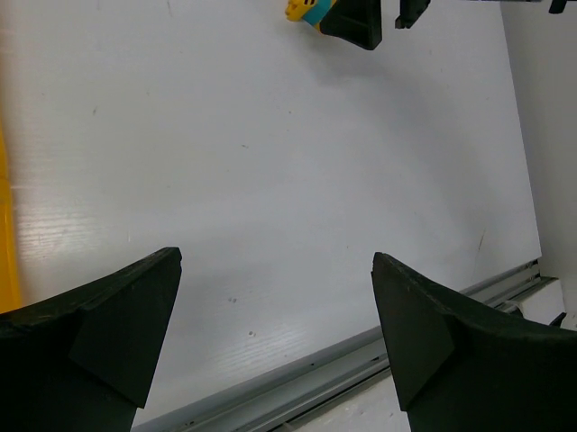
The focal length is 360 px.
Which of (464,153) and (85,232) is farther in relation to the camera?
(464,153)

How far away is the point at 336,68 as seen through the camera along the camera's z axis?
0.466m

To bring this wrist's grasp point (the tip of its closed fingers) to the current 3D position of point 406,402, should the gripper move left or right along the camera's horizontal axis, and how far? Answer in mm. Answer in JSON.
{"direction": "right", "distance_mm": 42}

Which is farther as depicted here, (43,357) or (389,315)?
(389,315)

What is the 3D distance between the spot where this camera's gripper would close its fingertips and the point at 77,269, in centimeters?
21.4

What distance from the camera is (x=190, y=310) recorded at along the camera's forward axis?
0.331m

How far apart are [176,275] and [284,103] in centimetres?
31.3

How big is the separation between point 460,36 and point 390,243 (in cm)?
44.5

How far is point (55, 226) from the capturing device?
279 mm

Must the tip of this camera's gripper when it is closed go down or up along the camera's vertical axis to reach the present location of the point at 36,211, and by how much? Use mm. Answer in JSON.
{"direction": "up", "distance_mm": 22}

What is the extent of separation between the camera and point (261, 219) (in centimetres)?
38.3

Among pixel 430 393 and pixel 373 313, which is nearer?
pixel 430 393

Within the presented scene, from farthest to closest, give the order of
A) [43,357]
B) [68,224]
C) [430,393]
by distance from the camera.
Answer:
[68,224] > [430,393] > [43,357]

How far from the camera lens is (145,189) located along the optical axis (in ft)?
1.049

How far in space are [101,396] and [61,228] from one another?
0.777 feet

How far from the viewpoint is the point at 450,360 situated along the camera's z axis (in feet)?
0.255

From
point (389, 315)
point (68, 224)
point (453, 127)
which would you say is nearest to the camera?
point (389, 315)

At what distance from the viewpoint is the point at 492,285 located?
64.9cm

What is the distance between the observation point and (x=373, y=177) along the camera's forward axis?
0.484 m

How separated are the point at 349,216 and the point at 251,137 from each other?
0.528 feet

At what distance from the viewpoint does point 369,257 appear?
1.524 feet

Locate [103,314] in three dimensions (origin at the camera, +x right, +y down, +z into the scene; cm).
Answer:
(-4.7, 2.4, 9.0)

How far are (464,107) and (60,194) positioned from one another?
0.638 metres

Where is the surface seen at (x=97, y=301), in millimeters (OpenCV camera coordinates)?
(-48, 21, 88)

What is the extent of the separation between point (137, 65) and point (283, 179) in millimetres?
184

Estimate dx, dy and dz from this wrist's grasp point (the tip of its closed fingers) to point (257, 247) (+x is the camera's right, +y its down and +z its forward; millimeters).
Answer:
(-27, 14, 227)

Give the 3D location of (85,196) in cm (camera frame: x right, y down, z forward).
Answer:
(-16.9, -1.9, 29.3)
